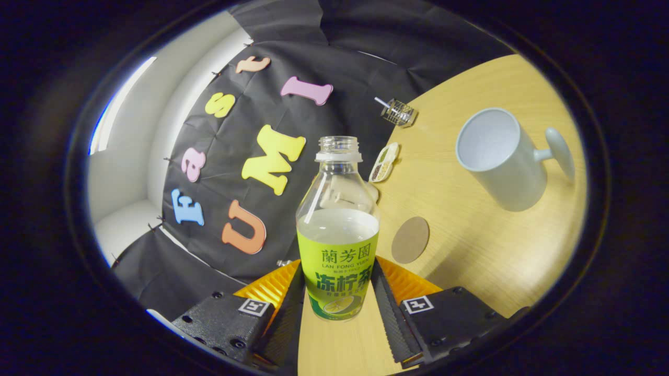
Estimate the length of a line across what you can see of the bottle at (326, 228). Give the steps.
Actual size ≈ 5.4 cm
Endpoints: (297, 228), (379, 228)
Size in the image = 379 − 297 = 82 px
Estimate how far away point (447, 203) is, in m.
0.247
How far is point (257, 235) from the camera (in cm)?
84.0
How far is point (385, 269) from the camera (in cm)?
11.3
